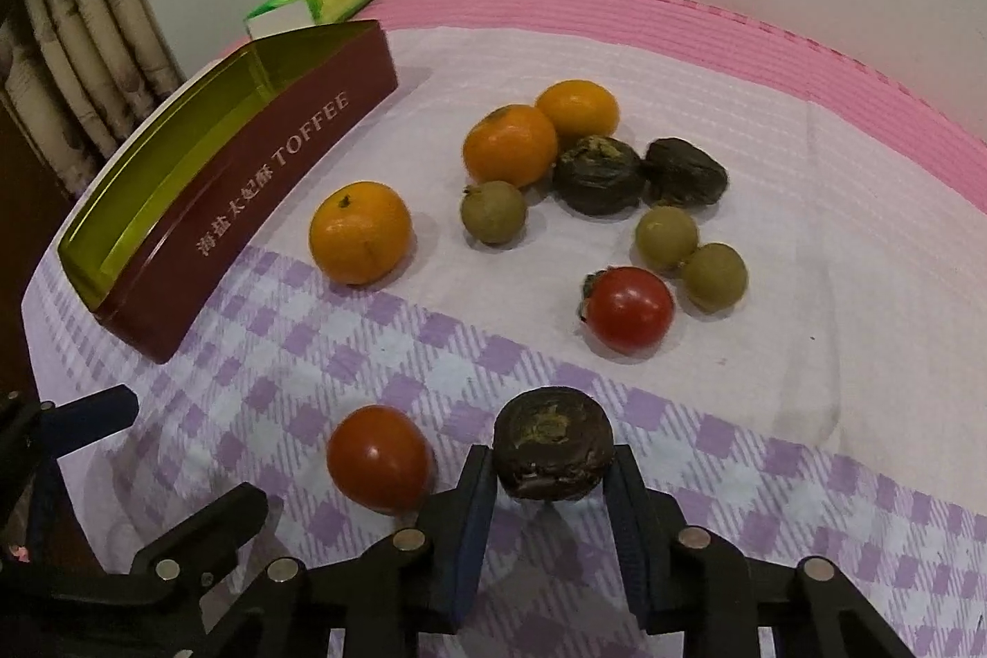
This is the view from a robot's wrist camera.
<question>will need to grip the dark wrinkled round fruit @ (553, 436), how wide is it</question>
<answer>around 3.2 centimetres</answer>
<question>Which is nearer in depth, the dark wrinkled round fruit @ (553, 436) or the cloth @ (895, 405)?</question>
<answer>the dark wrinkled round fruit</answer>
